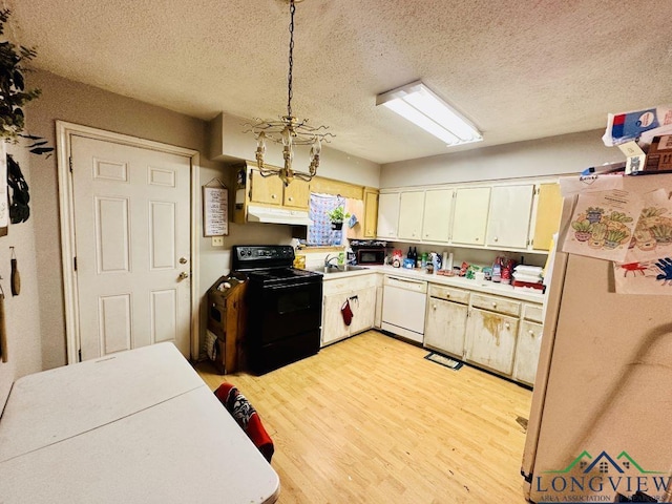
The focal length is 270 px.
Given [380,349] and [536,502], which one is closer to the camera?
[536,502]

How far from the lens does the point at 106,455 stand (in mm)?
810

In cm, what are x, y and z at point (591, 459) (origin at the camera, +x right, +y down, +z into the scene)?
(98, 80, 104)

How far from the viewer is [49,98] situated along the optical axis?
1.90m

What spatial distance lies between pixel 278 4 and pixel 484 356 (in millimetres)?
3277

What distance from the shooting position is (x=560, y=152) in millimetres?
2645

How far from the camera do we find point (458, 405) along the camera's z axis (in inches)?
90.0

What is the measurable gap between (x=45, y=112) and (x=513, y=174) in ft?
13.4

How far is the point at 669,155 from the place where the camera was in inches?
34.7

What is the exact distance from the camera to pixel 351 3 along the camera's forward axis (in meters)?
1.19

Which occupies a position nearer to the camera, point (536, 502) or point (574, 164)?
point (536, 502)

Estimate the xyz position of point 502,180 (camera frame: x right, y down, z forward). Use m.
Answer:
(1.85, -0.80, 3.01)

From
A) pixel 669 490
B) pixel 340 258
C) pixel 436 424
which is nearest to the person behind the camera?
pixel 669 490

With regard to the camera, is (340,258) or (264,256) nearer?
(264,256)

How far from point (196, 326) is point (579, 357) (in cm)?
294

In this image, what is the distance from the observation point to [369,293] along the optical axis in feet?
12.0

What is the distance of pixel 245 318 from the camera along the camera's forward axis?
8.82 ft

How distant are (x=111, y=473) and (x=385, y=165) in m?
4.11

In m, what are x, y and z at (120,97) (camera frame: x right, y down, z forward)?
(-1.73, -1.24, 2.17)

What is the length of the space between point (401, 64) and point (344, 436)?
2.44 m

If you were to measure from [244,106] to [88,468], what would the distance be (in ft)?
7.78

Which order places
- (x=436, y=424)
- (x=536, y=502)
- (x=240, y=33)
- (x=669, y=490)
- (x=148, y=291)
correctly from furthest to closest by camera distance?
1. (x=148, y=291)
2. (x=436, y=424)
3. (x=240, y=33)
4. (x=536, y=502)
5. (x=669, y=490)

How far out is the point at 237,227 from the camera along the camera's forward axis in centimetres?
290
